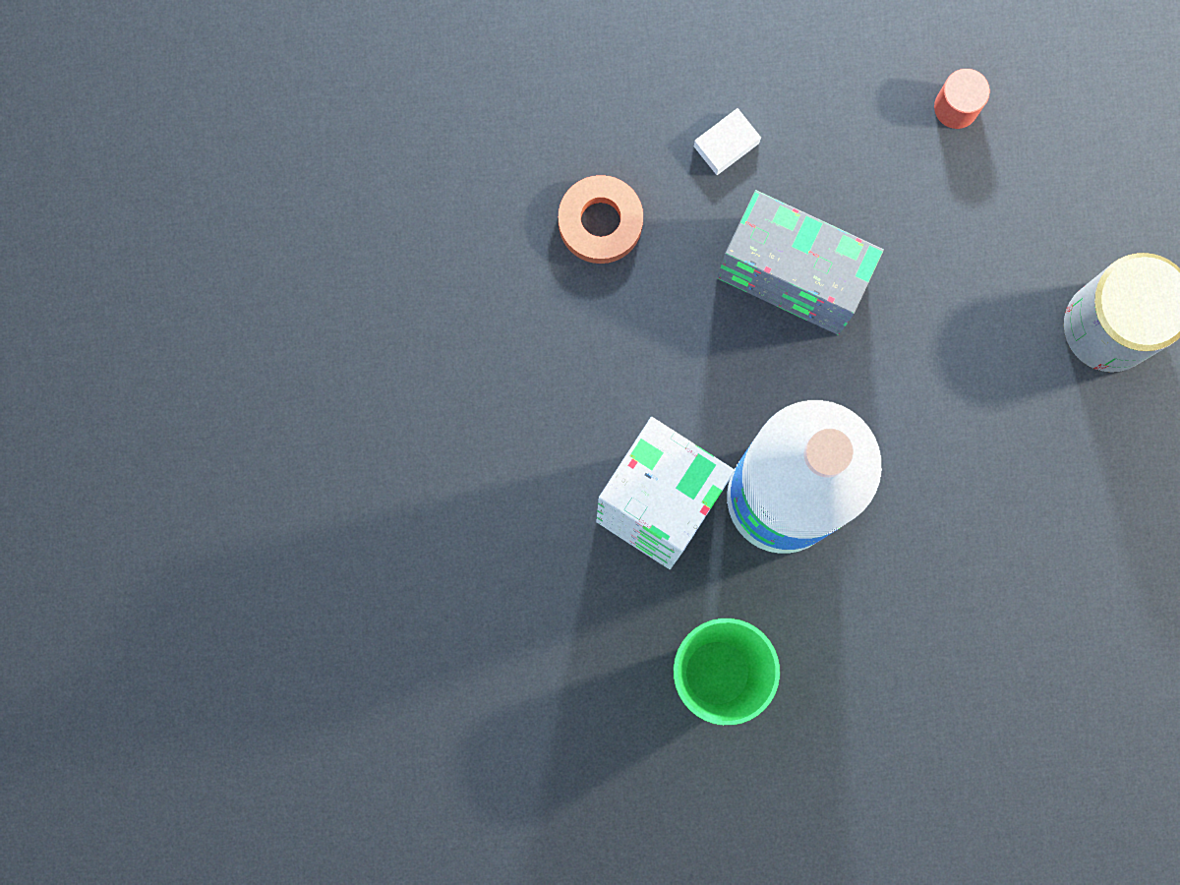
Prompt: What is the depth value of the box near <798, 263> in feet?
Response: 5.2 ft

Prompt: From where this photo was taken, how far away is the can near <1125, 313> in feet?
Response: 5.1 ft

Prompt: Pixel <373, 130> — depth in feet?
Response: 5.5 ft

